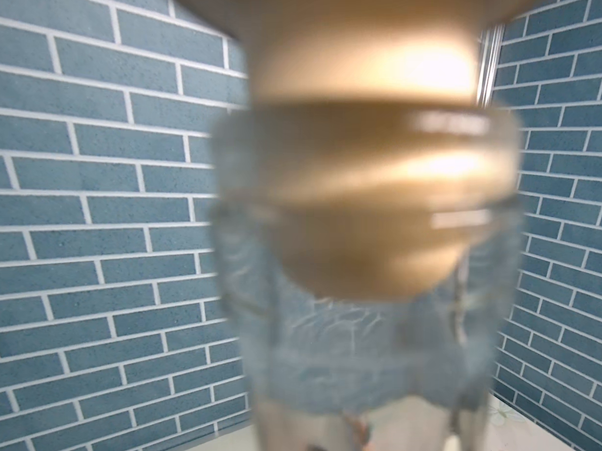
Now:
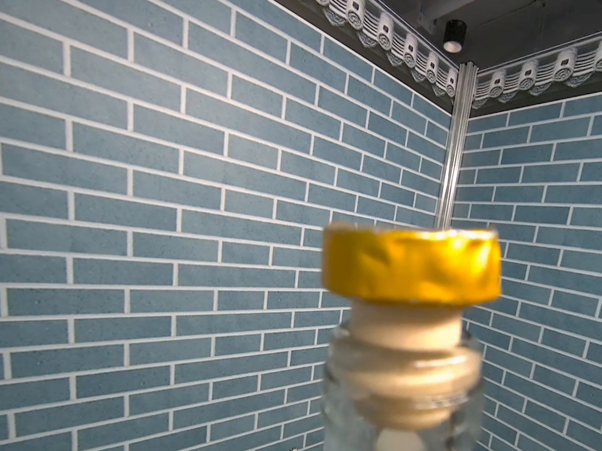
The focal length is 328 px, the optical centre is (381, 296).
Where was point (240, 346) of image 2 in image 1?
hidden
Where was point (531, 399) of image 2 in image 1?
[569, 327]
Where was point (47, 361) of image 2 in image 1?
[83, 300]
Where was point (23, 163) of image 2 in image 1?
[14, 91]
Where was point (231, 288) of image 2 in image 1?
hidden
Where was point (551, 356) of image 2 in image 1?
[596, 281]
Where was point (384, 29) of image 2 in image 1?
out of view
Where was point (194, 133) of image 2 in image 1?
[188, 41]
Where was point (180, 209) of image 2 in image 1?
[186, 135]
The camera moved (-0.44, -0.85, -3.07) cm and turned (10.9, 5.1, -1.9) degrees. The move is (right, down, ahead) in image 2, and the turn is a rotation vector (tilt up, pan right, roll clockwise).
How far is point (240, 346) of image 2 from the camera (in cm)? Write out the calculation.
Same point in image 1: hidden, so can't triangulate
Estimated depth ≈ 63.3 cm
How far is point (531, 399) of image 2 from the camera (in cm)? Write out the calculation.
Same point in image 1: (569, 327)
Lens distortion: small, but non-square pixels can throw off triangulation
Estimated depth ≈ 75.4 cm
